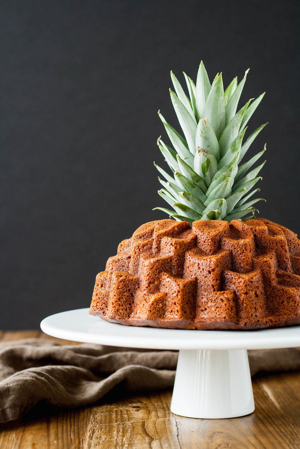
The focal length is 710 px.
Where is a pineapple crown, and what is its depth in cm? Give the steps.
Pixel: (209, 152)
Edges: (201, 61), (209, 218)
Span in pixels = √((209 - 201)² + (218 - 61)²) = 157 px
Physical span ≈ 15.8 cm
Depth = focal length · physical span / span in pixels = 710 · 15.8 / 157 = 71.5 cm
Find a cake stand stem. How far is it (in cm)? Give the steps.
Pixel: (212, 384)
Edges: (174, 387), (251, 382)
Span in pixels = √((251 - 174)² + (387 - 382)²) = 77 px
Physical span ≈ 7.5 cm
Depth = focal length · physical span / span in pixels = 710 · 7.5 / 77 = 69.2 cm
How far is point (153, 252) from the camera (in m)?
0.677
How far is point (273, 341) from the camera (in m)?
0.575
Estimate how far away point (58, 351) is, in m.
0.854
